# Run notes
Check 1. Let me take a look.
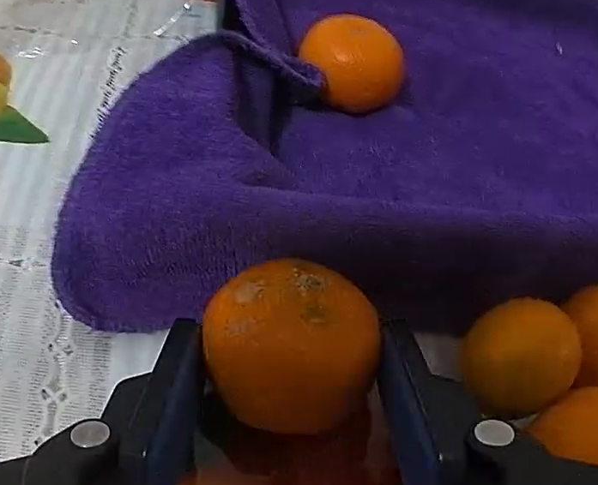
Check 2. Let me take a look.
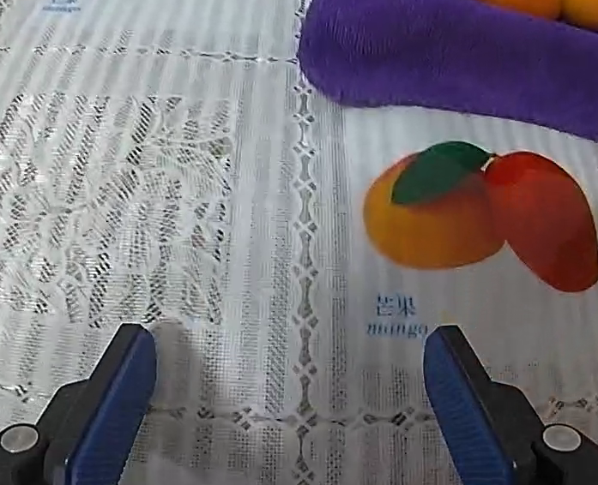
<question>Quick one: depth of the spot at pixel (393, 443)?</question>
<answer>Approximately 4.8 in.</answer>
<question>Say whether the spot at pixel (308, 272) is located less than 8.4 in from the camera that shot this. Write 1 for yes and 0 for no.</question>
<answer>1</answer>
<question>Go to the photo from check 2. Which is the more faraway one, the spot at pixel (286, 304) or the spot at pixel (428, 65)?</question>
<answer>The spot at pixel (428, 65).</answer>
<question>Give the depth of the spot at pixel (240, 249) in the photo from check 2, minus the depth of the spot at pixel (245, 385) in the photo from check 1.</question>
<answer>1.5 in.</answer>
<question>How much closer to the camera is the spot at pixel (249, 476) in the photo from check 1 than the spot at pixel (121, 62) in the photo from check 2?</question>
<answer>2.0 in.</answer>
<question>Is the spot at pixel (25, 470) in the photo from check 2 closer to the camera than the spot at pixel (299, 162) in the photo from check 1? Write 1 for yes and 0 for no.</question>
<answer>1</answer>
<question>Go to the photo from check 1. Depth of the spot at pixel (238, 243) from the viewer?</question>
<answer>Approximately 4.8 in.</answer>
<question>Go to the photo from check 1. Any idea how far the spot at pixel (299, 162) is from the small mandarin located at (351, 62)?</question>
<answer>Approximately 1.7 in.</answer>
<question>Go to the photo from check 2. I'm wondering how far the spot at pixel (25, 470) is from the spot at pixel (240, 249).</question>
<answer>Approximately 3.3 in.</answer>
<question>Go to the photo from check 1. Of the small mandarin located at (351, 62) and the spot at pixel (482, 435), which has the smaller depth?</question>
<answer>The spot at pixel (482, 435).</answer>
